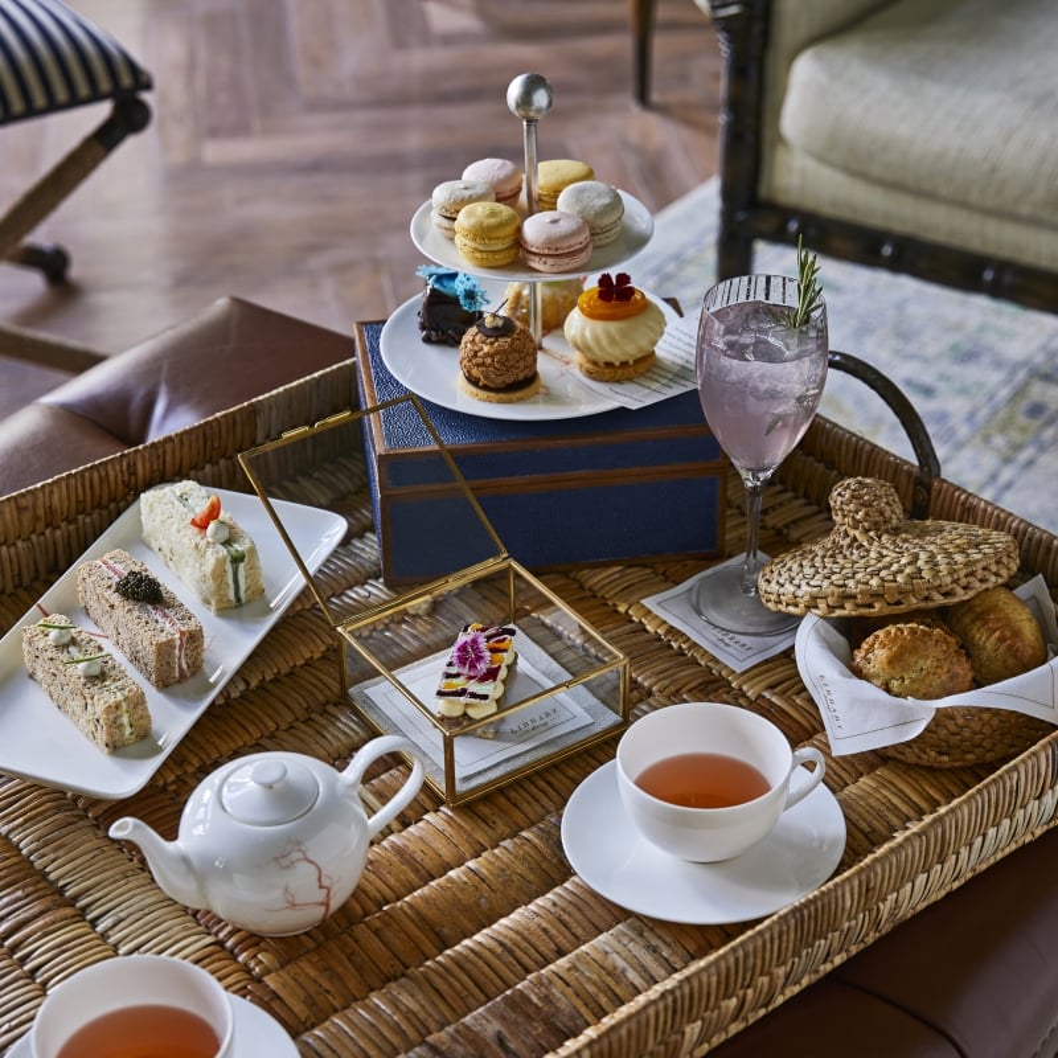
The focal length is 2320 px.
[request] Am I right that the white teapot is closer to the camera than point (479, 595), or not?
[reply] Yes.
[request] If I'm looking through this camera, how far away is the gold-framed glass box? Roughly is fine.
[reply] 1.4 m.
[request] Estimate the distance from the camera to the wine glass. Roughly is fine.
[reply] 1.3 m.
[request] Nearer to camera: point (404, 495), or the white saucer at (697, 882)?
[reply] The white saucer at (697, 882).
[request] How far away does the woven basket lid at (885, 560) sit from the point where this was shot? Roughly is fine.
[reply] 1.3 m.
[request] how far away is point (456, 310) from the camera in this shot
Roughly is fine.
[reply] 1.5 m.
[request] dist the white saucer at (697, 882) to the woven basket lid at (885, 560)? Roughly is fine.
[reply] 0.2 m.
